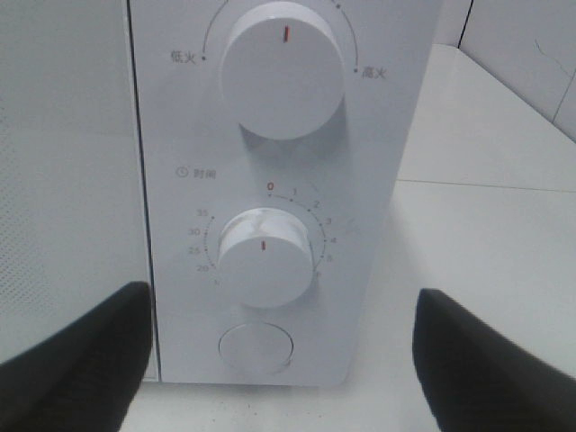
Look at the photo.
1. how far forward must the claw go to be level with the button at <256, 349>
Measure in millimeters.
~69 millimeters
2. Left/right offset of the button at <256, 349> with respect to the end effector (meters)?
0.013 meters left
